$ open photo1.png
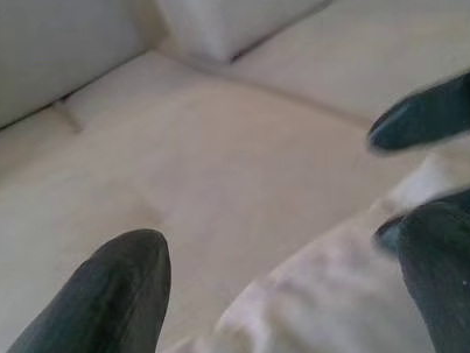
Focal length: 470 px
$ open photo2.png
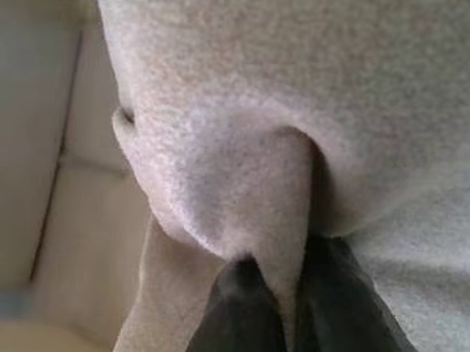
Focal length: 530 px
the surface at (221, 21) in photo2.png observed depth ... 2.4 inches.
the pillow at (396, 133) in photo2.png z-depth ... 2.6 inches.
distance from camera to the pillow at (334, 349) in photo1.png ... 9.6 inches.
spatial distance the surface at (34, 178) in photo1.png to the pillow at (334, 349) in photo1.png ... 28.0 inches.
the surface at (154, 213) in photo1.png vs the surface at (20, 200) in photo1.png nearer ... The surface at (154, 213) in photo1.png.
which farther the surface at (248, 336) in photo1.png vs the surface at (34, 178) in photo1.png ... The surface at (34, 178) in photo1.png.
